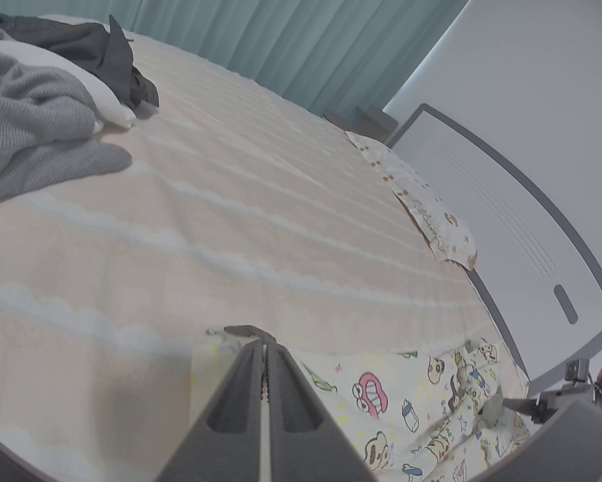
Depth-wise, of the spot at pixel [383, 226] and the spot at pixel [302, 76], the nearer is the spot at pixel [383, 226].
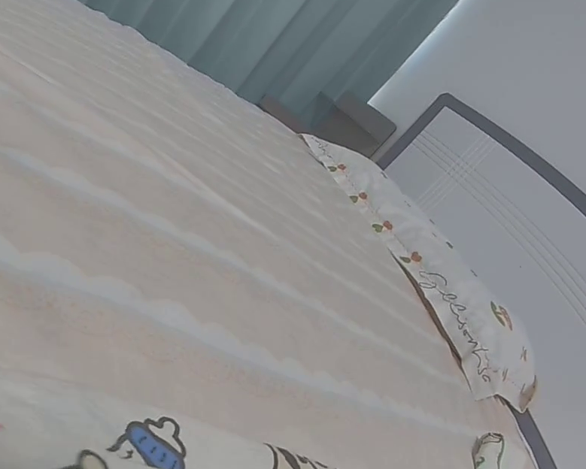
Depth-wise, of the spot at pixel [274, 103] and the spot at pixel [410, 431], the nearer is the spot at pixel [410, 431].
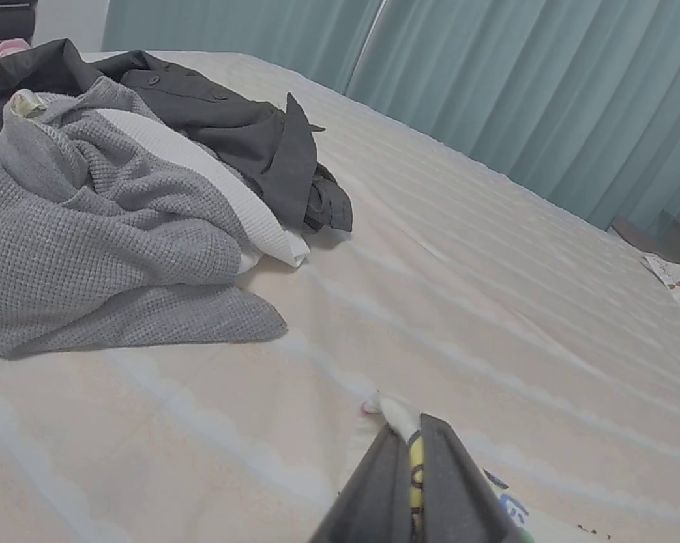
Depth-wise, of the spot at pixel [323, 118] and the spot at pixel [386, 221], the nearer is the spot at pixel [386, 221].
